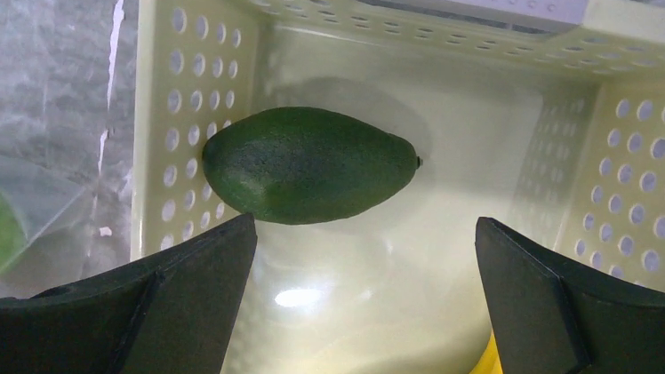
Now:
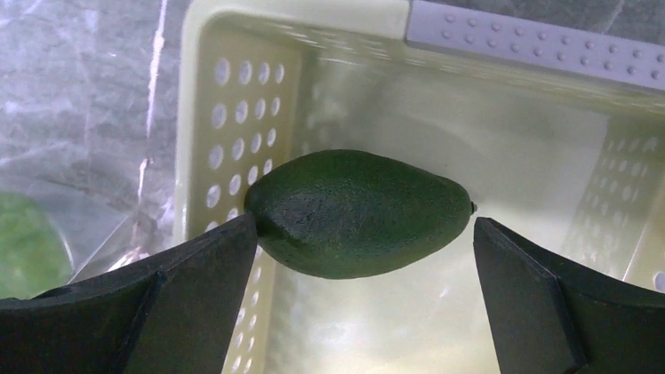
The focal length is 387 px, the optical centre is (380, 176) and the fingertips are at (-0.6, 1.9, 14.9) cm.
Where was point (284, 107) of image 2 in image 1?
[242, 72]
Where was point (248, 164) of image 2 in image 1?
[207, 119]
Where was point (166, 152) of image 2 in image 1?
[127, 122]
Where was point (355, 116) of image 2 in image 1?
[310, 83]
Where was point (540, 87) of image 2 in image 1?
[472, 48]
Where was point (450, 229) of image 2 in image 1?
[398, 177]
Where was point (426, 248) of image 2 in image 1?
[375, 192]
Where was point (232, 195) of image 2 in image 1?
[191, 146]
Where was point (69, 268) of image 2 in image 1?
[23, 239]
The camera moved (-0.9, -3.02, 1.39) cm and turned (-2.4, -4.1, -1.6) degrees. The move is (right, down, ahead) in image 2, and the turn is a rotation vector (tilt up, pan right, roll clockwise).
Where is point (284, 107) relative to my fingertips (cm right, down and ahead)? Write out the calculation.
Same point in image 1: (242, 72)
Lens distortion: small
Without the rotation = (242, 72) rotated by (2.4, 4.1, 1.6) degrees = (274, 54)
Disparity in y = 54 − 107 = -53 px
Pixels from centre = 54 − 176 = -122 px
Depth = (focal length × move down − pixels from centre × move ahead) / disparity = (387 × (-3.02) − (-122) × 1.39) / (-53) = (-1168.74 − (-169.58)) / (-53) = -999.16 / (-53) = 18.9 cm
Right of the camera = (x − centre x) × depth / focal length = (284 − 380) × 18.9 / 387 = -4.7 cm
Down from the camera = (y − centre y) × depth / focal length = (107 − 176) × 18.9 / 387 = -3.4 cm
Offset = (right, down, depth) − fingertips = (-4.7, -3.4, 18.9) − (-0.6, 1.9, 14.9) = (-4.1, -5.3, 4.0) cm
Is that point where the fingertips would close? no
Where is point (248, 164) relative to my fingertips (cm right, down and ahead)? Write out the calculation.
Same point in image 1: (207, 119)
Lens distortion: small
Without the rotation = (207, 119) rotated by (2.4, 4.1, 1.6) degrees = (240, 100)
Disparity in y = 100 − 164 = -64 px
Pixels from centre = 100 − 176 = -76 px
Depth = (focal length × move down − pixels from centre × move ahead) / disparity = (387 × (-3.02) − (-76) × 1.39) / (-64) = (-1168.74 − (-105.64)) / (-64) = -1063.1 / (-64) = 16.6 cm
Right of the camera = (x − centre x) × depth / focal length = (248 − 380) × 16.6 / 387 = -5.7 cm
Down from the camera = (y − centre y) × depth / focal length = (164 − 176) × 16.6 / 387 = -0.5 cm
Offset = (right, down, depth) − fingertips = (-5.7, -0.5, 16.6) − (-0.6, 1.9, 14.9) = (-5.1, -2.4, 1.7) cm
Is that point where the fingertips would close? no
